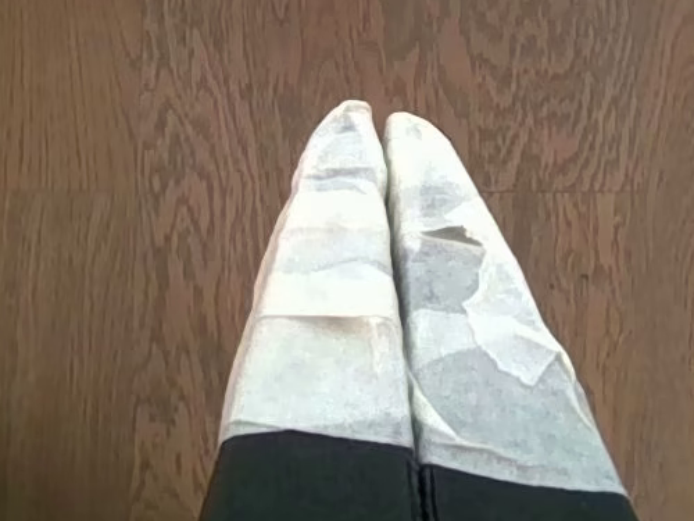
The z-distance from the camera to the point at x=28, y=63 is 696 millimetres.
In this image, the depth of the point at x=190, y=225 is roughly 691 millimetres.
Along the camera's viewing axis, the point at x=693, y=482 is 693 millimetres out.
